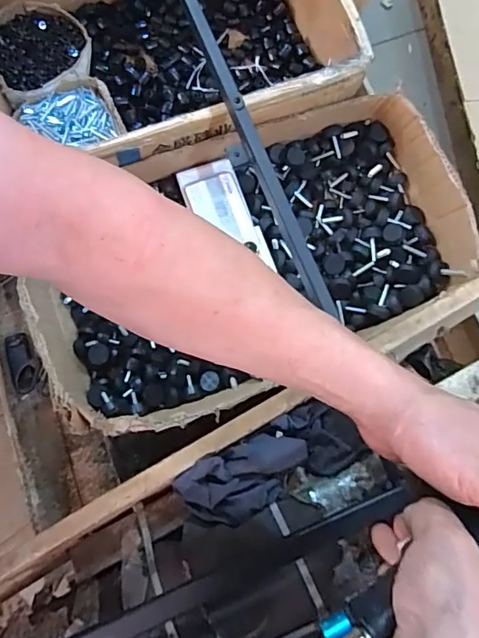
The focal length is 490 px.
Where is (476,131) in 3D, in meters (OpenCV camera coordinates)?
(0.700, -0.571, 1.425)

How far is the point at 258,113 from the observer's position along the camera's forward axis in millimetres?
621

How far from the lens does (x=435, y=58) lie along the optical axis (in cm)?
148.5

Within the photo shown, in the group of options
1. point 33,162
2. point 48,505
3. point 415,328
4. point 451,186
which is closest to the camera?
point 33,162

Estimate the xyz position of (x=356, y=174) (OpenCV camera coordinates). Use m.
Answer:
(0.184, -0.237, 0.759)

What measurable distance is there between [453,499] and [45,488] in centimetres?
61.0

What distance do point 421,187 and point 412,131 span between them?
0.090 m

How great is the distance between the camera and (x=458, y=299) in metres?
0.617

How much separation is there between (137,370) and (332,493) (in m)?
0.292

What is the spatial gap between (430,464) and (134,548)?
0.358 m

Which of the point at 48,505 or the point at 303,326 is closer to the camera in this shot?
the point at 303,326

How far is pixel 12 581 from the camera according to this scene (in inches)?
23.07

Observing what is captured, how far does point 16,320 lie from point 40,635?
0.412m

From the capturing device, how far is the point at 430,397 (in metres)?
0.353

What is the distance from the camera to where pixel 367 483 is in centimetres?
58.1

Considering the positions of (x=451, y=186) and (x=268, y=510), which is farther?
(x=451, y=186)

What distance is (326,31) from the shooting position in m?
0.719

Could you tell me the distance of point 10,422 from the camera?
0.730 meters

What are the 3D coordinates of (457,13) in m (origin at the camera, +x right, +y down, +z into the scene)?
(0.694, -0.979, 1.439)

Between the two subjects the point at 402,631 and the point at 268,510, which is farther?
the point at 268,510

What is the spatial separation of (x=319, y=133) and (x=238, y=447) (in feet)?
1.591

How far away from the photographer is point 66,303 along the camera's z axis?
0.689m

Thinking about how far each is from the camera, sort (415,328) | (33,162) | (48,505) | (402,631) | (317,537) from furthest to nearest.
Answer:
(48,505) → (415,328) → (317,537) → (402,631) → (33,162)
